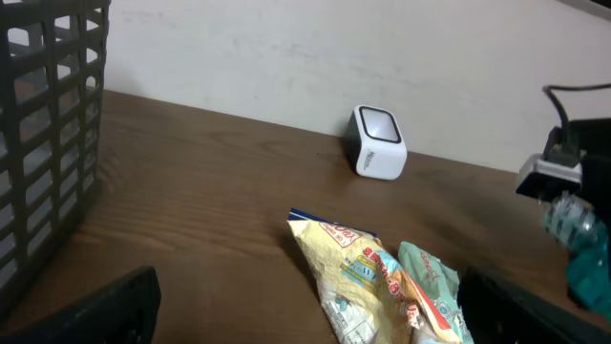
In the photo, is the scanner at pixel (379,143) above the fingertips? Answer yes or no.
Yes.
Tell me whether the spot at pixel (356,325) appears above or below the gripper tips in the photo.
The spot at pixel (356,325) appears below the gripper tips in the photo.
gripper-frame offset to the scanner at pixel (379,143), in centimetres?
Move the gripper 11.6cm right, 10.7cm down and 40.0cm forward.
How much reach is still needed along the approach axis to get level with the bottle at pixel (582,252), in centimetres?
Around 13.2cm forward.
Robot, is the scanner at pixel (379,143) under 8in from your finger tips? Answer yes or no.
no
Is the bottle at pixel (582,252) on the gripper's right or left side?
Right, judging by the image.
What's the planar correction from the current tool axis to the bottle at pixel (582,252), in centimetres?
To center the bottle at pixel (582,252) on the tool axis, the gripper moves 23.2cm right and 10.2cm down.
